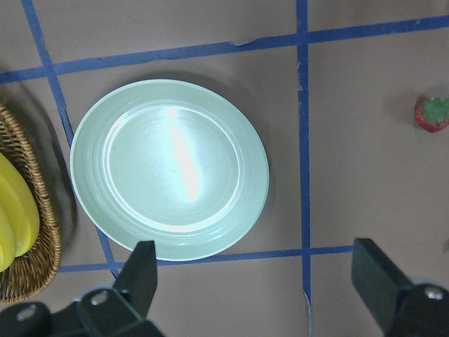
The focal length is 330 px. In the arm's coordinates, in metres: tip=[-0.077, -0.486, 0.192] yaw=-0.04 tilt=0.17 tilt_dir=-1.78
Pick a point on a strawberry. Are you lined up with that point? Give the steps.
Strawberry: at (431, 112)
Spot straight below the gripper: (250, 143)
Offset right in the picture ≈ 0.162 m
Offset up in the picture ≈ 0.029 m
Picture right, in the arm's axes = (cos(yaw), sin(yaw)) = (cos(-0.04), sin(-0.04)) = (0.999, -0.040)
Picture up, in the arm's axes = (-sin(yaw), cos(yaw)) = (0.040, 0.999)
Move = offset right · picture right + offset up · picture up = 0.162 · (0.999, -0.040) + 0.029 · (0.040, 0.999) = (0.163, 0.022) m
Target = tip + move = (-0.077, -0.486) + (0.163, 0.022) = (0.086, -0.464) m
Distance to move = √(0.163² + 0.022²) = 0.164 m
Lined up (within 0.02 m)? 0.164 ≥ 0.02, so no
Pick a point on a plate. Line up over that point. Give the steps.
Plate: at (169, 165)
Spot straight below the gripper: (250, 143)
Offset right in the picture ≈ -0.083 m
Offset up in the picture ≈ -0.027 m
Picture right, in the arm's axes = (cos(yaw), sin(yaw)) = (cos(-0.04), sin(-0.04)) = (0.999, -0.040)
Picture up, in the arm's axes = (-sin(yaw), cos(yaw)) = (0.040, 0.999)
Move = offset right · picture right + offset up · picture up = -0.083 · (0.999, -0.040) + (-0.027) · (0.040, 0.999) = (-0.084, -0.024) m
Target = tip + move = (-0.077, -0.486) + (-0.084, -0.024) = (-0.161, -0.510) m
Distance to move = √((-0.084)² + (-0.024)²) = 0.087 m
Already lined up (within 0.02 m)? 0.087 ≥ 0.02, so no
